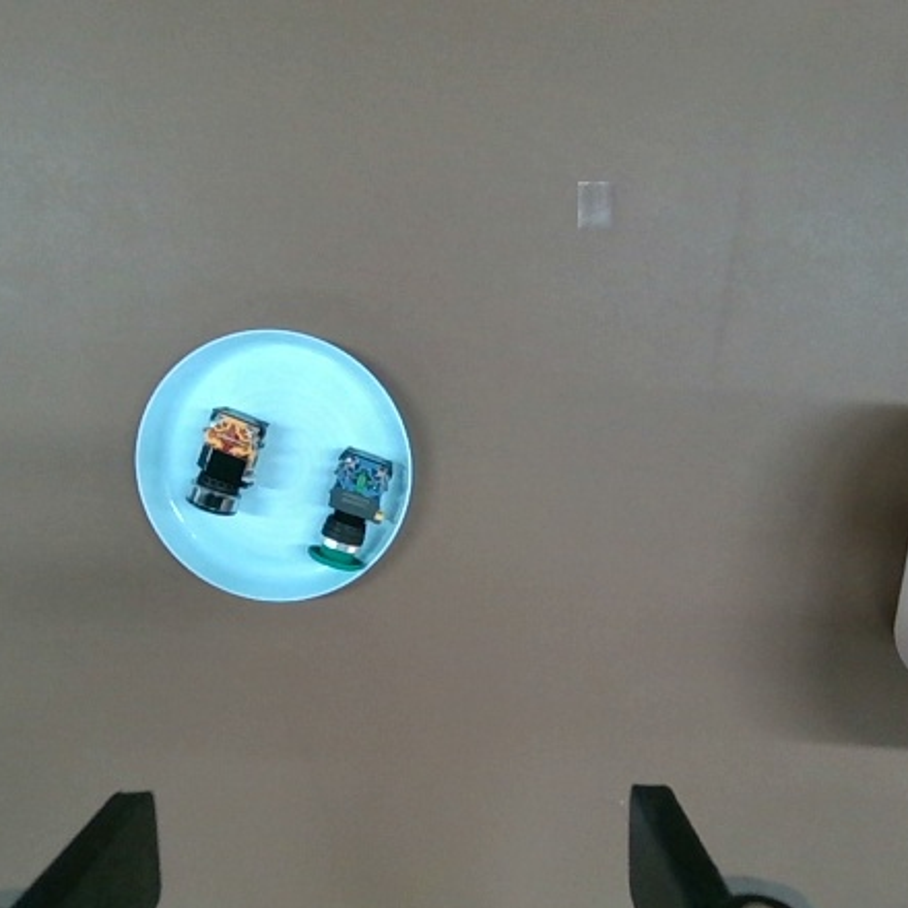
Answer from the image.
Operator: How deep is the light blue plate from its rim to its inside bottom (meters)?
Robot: roughly 0.016 m
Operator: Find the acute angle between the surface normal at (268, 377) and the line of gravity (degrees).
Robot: roughly 2°
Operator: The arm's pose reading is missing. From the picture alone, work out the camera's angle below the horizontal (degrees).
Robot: roughly 82°
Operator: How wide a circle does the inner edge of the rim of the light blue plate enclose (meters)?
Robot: roughly 0.176 m
